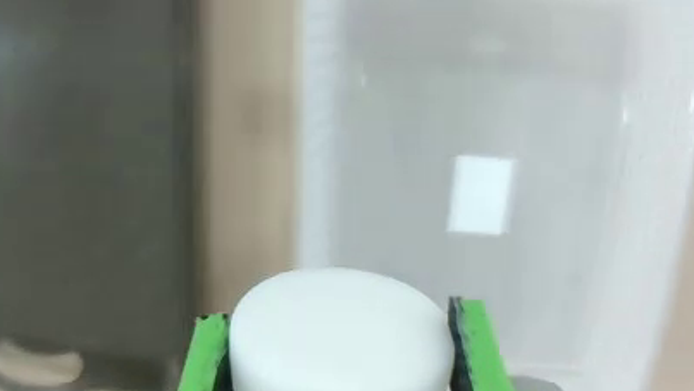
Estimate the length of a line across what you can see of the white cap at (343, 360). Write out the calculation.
True span ≈ 4.8 cm
Edges: (231, 360), (452, 360)
Span in the image = 452 - 231 = 221 px
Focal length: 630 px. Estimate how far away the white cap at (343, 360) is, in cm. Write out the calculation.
Depth = focal length · true span / span in the image = 630 · 4.8 / 221 = 13.7 cm
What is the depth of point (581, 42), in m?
0.357
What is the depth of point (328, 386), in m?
0.121
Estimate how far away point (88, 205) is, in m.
0.405
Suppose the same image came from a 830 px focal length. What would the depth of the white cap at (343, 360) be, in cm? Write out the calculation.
Depth = focal length · true span / span in the image = 830 · 4.8 / 221 = 18.0 cm
